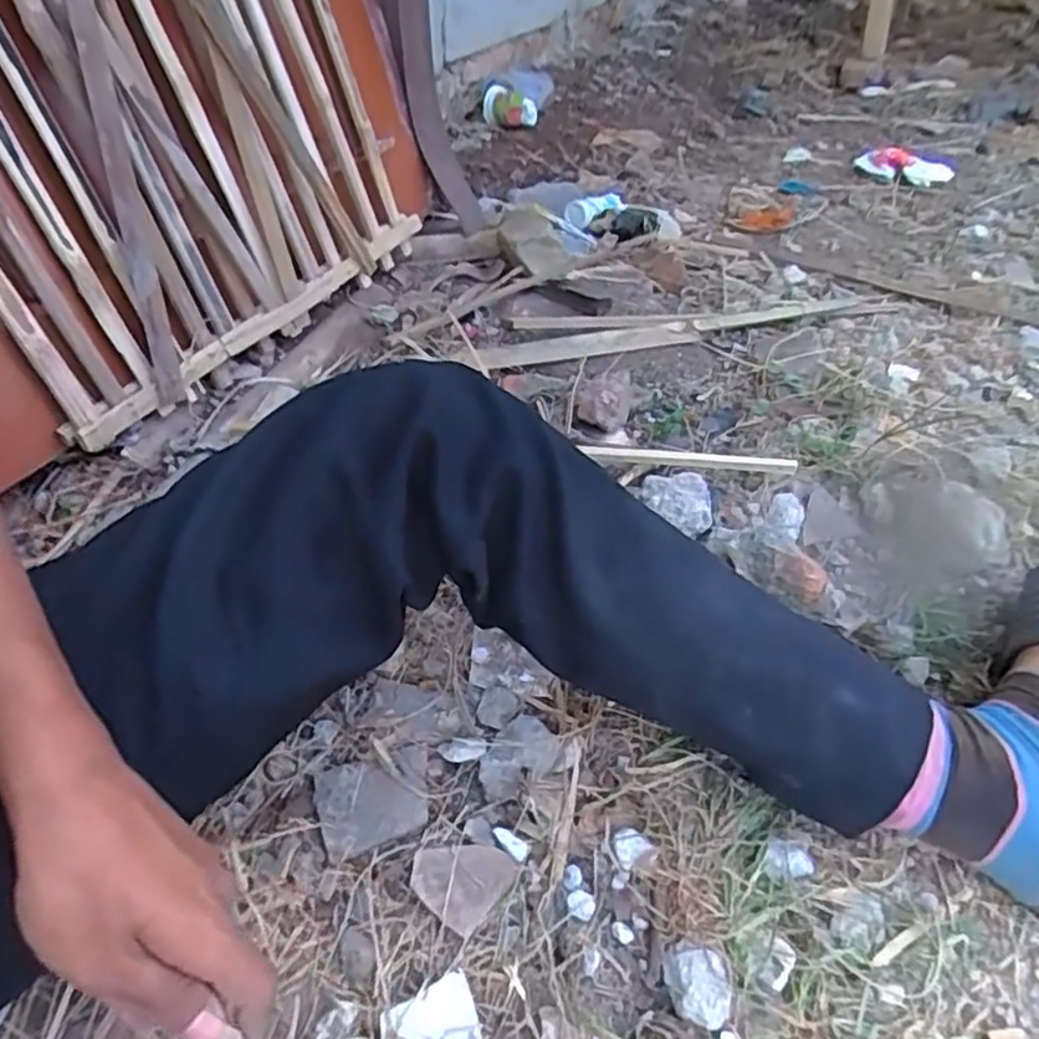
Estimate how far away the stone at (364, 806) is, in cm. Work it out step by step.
Endpoints: (322, 841), (427, 802)
Actual span: about 7.1 cm
Span in the image = sqrt((427 - 322)^2 + (841 - 802)^2) = 112 px
Focal length: about 730 px
Depth = focal length * actual span / span in the image = 730 * 7.1 / 112 = 46.3 cm
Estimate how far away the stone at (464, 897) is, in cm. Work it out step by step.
Endpoints: (419, 849), (495, 906)
Actual span: about 5.6 cm
Span in the image = sqrt((495 - 419)^2 + (906 - 849)^2) = 95 px
Depth = focal length * actual span / span in the image = 730 * 5.6 / 95 = 43.0 cm
